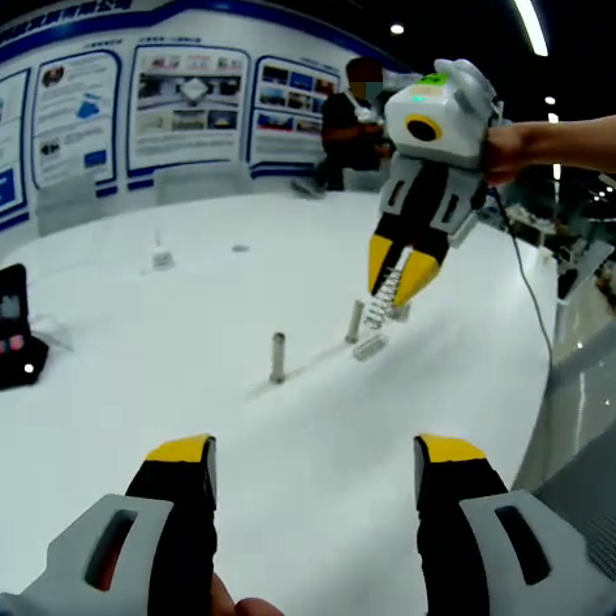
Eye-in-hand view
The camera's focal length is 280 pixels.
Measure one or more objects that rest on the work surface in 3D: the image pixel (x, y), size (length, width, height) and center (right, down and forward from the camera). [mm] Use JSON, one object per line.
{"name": "small metal cylinder", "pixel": [278, 375], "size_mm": [13, 8, 57], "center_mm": [-28, 52, 260]}

